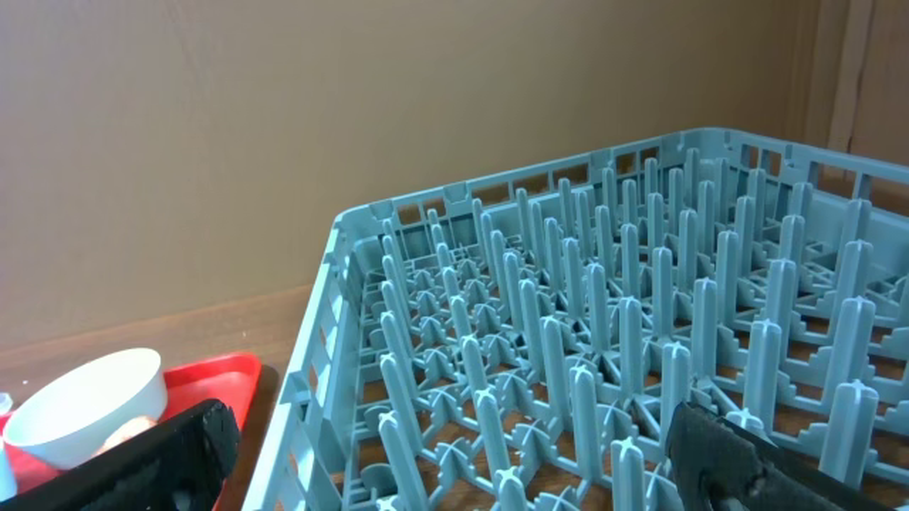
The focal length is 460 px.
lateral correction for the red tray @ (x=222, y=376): left
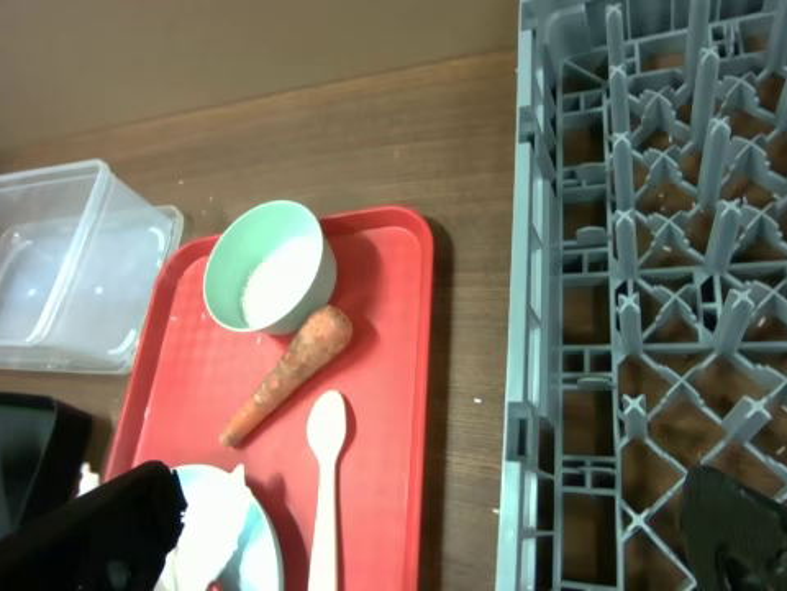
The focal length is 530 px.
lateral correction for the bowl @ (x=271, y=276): left
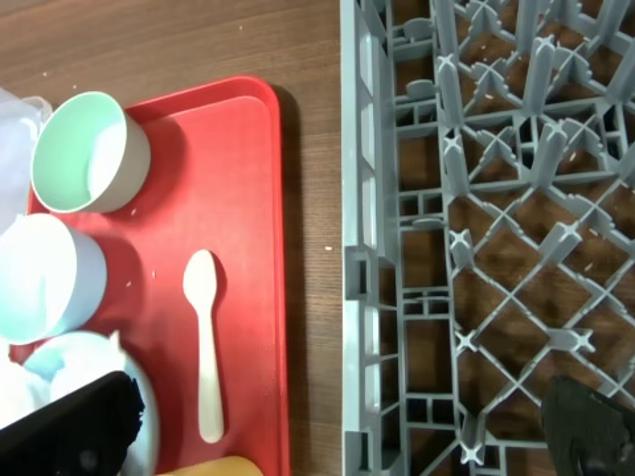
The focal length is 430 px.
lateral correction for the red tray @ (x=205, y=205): left
